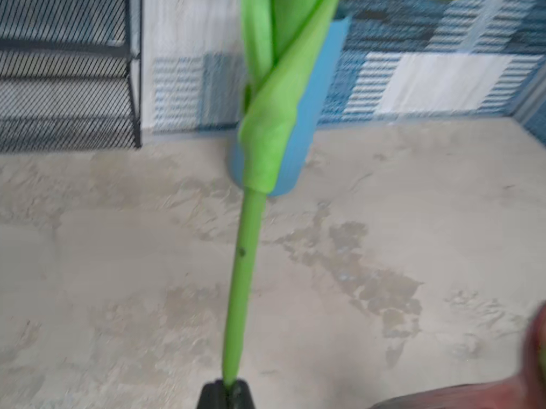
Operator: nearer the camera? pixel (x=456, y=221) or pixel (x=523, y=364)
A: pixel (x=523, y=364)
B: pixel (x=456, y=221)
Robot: A
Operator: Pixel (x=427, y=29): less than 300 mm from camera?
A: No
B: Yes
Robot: A
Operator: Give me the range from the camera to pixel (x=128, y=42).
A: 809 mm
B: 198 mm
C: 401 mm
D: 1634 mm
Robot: C
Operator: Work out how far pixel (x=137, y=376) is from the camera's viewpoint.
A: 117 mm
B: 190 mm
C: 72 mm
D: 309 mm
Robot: D
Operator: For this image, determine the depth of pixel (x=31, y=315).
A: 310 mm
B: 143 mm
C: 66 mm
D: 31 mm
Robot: A
